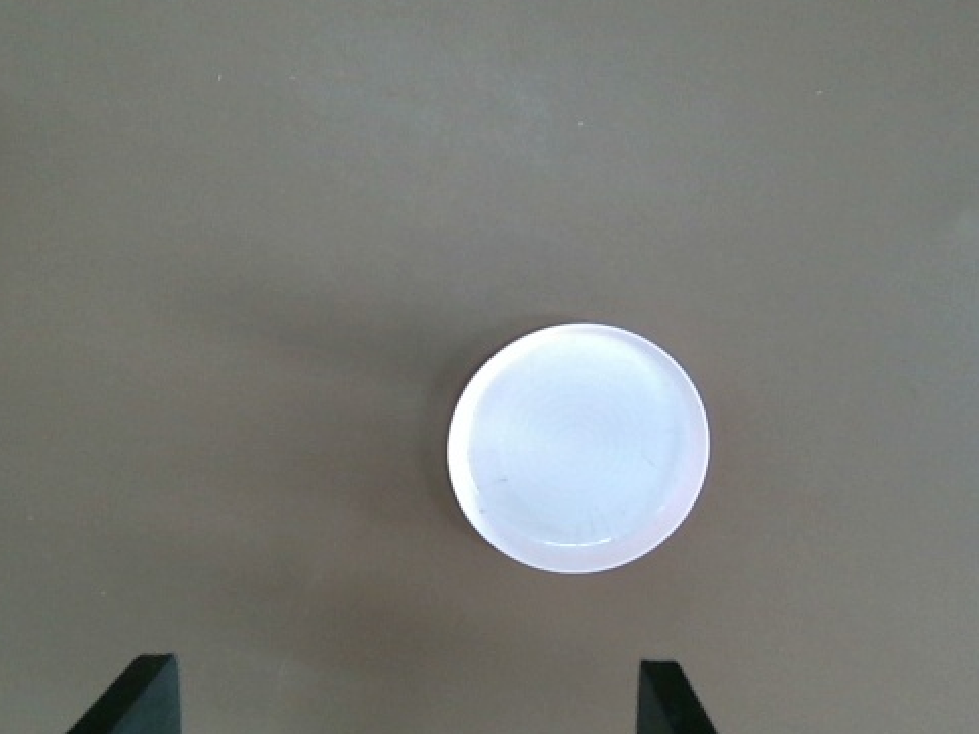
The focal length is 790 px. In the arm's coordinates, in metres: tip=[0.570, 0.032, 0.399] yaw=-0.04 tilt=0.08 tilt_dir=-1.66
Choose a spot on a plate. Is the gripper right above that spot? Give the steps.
Plate: at (577, 451)
Going straight down, the gripper lands at: (449, 364)
Offset right in the picture ≈ 0.092 m
Offset up in the picture ≈ -0.065 m
Picture right, in the arm's axes = (cos(yaw), sin(yaw)) = (cos(-0.04), sin(-0.04)) = (0.999, -0.040)
Picture up, in the arm's axes = (-sin(yaw), cos(yaw)) = (0.040, 0.999)
Move = offset right × picture right + offset up × picture up = 0.092 × (0.999, -0.040) + (-0.065) × (0.040, 0.999) = (0.089, -0.069) m
Target = tip + move = (0.570, 0.032) + (0.089, -0.069) = (0.659, -0.037) m
Distance to move = √(0.089² + (-0.069)²) = 0.113 m
Lined up (within 0.02 m)? 0.113 ≥ 0.02, so no
